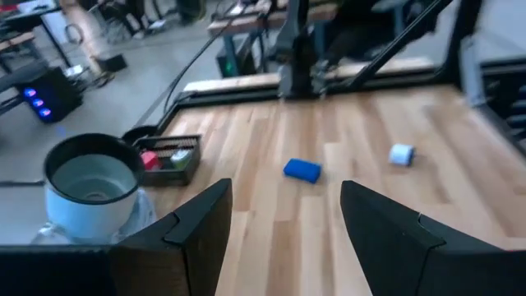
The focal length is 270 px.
Left of the end effector or right of it, where's the blue block at pixel (300,168)?
a) right
b) left
-> a) right
What is the forward (approach-axis) distance from the jaw tips to the blue block at pixel (300,168)?
a) 681 mm
b) 343 mm
c) 1349 mm
-> b) 343 mm
